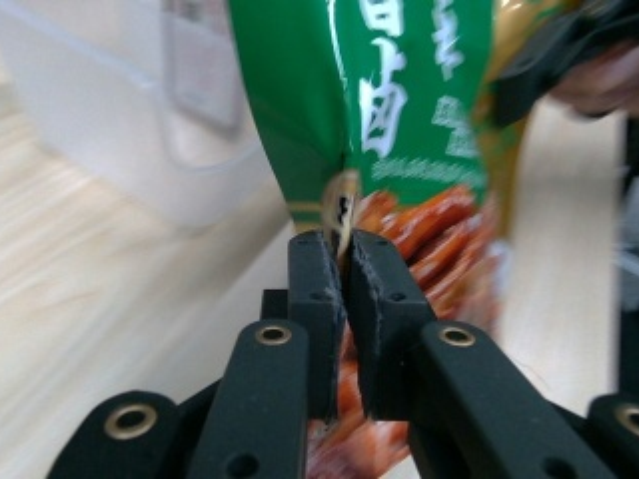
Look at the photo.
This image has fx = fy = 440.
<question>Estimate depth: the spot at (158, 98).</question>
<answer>about 6.3 in</answer>
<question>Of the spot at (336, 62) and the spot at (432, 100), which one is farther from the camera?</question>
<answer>the spot at (432, 100)</answer>
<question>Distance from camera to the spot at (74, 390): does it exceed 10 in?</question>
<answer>no</answer>
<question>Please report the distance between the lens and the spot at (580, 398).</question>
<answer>about 8.6 in</answer>
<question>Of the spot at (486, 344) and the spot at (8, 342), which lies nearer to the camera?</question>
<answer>the spot at (486, 344)</answer>
